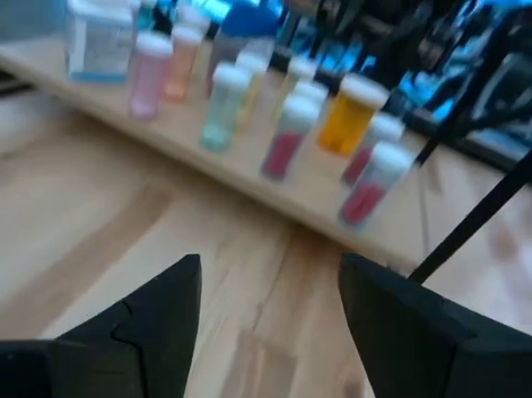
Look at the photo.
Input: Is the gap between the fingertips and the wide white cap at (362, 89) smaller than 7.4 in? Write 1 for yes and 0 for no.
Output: 0
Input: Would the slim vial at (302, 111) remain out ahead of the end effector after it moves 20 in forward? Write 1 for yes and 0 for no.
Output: 0
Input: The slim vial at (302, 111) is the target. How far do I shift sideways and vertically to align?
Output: Shift it 1.4 in to the right and 1.2 in up.
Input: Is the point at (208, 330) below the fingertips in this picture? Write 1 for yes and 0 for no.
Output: 1.
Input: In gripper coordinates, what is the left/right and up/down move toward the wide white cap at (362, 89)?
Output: Aligning the claw with the wide white cap at (362, 89) in gripper coordinates takes 4.0 in to the right and 1.7 in up.
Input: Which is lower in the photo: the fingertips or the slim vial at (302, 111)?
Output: The fingertips are lower in the photo.
